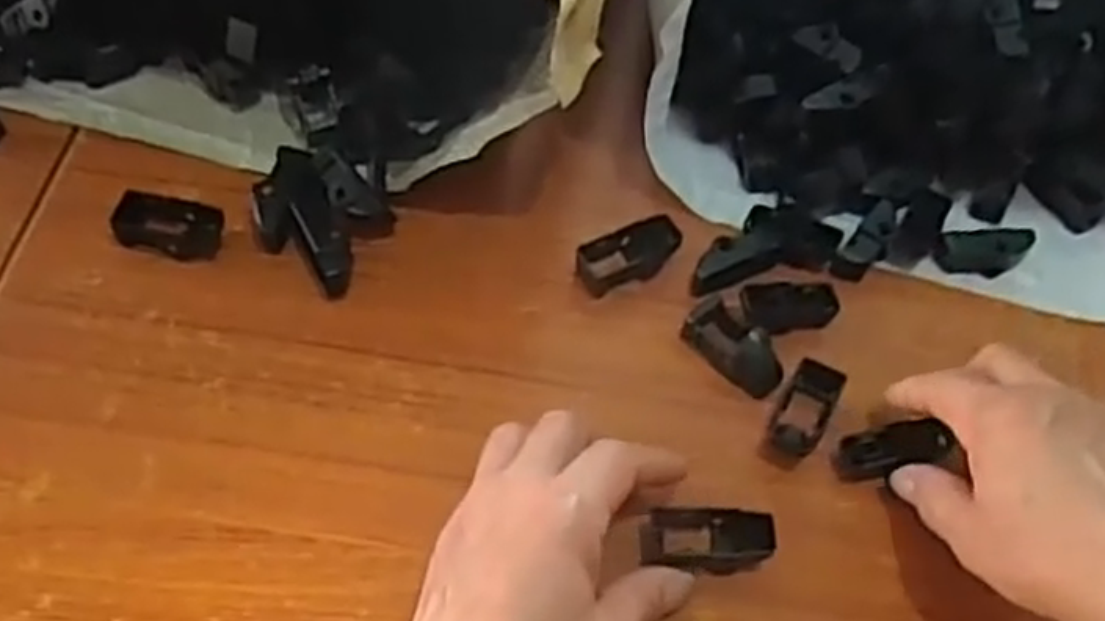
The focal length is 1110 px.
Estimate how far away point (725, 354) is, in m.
0.511
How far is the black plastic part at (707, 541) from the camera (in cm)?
46.2
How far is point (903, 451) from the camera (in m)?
0.471
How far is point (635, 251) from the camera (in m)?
0.539
